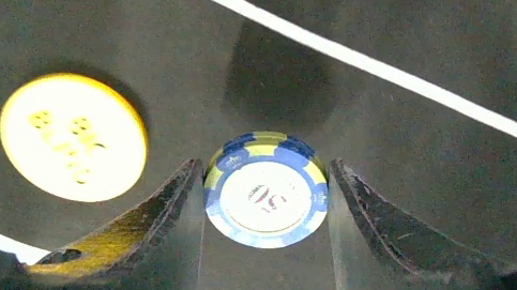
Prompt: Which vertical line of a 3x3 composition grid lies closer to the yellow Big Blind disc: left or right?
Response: left

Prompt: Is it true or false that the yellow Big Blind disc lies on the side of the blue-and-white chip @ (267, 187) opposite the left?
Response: false

